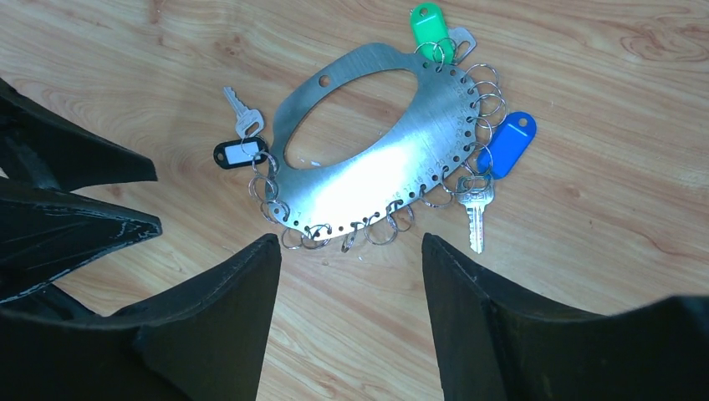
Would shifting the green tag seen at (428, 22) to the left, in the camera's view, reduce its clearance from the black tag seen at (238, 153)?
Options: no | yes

yes

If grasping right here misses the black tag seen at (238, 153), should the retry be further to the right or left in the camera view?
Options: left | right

left

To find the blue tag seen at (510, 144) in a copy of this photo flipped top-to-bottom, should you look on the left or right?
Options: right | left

right

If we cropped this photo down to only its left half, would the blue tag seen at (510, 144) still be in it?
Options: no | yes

no

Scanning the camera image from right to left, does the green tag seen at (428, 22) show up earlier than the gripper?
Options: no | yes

yes

